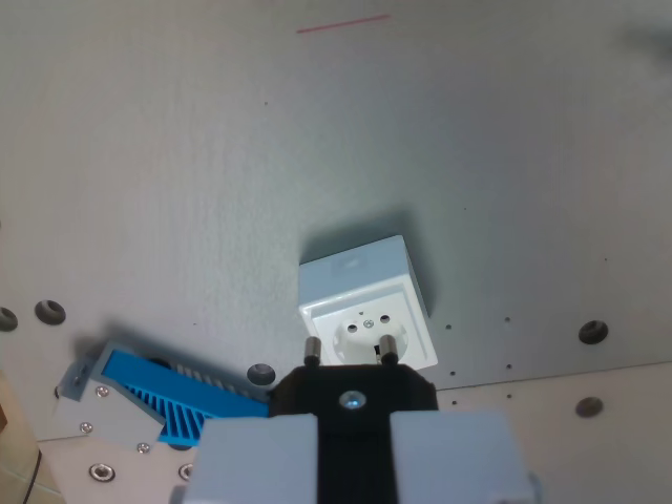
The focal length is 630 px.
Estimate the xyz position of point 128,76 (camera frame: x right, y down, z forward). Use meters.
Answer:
(-0.104, -0.090, 0.325)

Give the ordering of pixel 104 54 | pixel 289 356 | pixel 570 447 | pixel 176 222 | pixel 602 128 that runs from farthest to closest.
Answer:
pixel 570 447 → pixel 289 356 → pixel 176 222 → pixel 602 128 → pixel 104 54

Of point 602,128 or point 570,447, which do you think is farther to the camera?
point 570,447

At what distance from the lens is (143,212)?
36.2cm

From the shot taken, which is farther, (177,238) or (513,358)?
(513,358)

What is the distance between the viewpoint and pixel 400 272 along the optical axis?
34.0cm

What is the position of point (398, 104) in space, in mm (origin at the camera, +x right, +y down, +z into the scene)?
(32, -78, 332)

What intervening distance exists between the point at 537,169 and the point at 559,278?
0.075 m

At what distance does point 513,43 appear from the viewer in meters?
0.319

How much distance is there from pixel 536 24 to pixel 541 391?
23.7 cm

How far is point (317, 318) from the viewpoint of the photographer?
0.346 m

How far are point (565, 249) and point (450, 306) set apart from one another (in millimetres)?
74

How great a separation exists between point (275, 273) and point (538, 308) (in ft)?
0.535

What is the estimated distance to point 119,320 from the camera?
399mm

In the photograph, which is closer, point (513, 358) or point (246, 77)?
point (246, 77)

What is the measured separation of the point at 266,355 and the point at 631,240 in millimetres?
231

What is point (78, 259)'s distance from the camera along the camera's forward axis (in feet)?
1.237

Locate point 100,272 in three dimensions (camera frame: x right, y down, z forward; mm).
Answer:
(-139, 9, 381)

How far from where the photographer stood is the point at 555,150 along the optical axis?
1.138 ft

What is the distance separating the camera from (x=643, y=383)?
430 millimetres

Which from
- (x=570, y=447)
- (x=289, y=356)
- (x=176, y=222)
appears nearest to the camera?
(x=176, y=222)

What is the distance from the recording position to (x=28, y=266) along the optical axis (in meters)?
0.380

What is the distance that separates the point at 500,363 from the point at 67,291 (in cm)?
27.3
